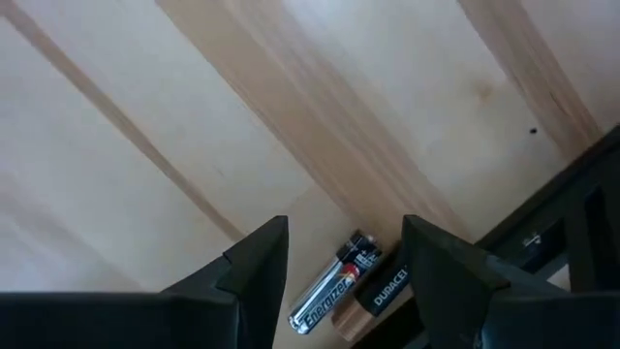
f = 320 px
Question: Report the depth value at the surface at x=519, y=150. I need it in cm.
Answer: 13.5 cm

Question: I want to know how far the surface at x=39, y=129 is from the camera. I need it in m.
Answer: 0.120 m

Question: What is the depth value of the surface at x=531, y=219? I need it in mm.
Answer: 130 mm

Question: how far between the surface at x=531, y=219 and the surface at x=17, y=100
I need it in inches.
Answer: 8.2 in

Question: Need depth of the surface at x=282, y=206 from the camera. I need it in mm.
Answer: 134 mm

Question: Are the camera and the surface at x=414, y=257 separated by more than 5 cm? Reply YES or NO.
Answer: YES

